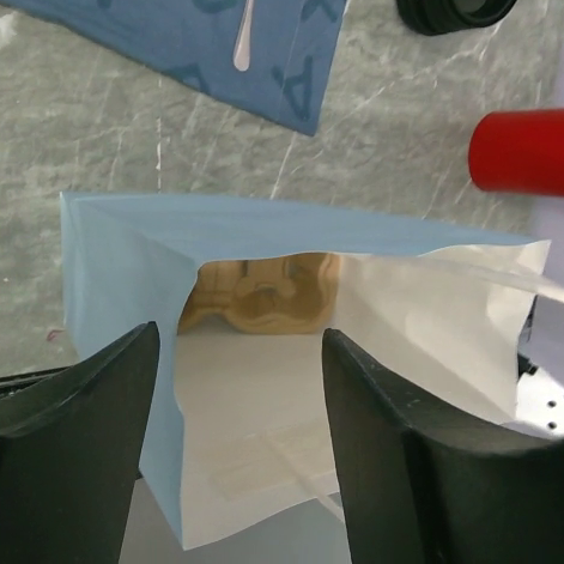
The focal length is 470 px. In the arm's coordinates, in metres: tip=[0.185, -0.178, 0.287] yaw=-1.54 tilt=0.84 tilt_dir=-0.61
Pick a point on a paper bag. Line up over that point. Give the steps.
Paper bag: at (237, 449)
Where the gripper would land: (64, 231)
Error right in the picture ~ 0.034 m
Error up in the picture ~ -0.087 m
Picture right, in the arm's axes = (cos(yaw), sin(yaw)) = (cos(-1.54), sin(-1.54)) = (0.031, -1.000)
Picture up, in the arm's axes = (-sin(yaw), cos(yaw)) = (1.000, 0.031)
Move = error right * picture right + error up * picture up = 0.034 * (0.031, -1.000) + (-0.087) * (1.000, 0.031) = (-0.086, -0.037) m
Goal = tip + move = (0.185, -0.178) + (-0.086, -0.037) = (0.099, -0.215) m
Distance to move = sqrt((-0.086)**2 + (-0.037)**2) = 0.094 m
Already lined up (within 0.02 m)? 0.094 >= 0.02, so no
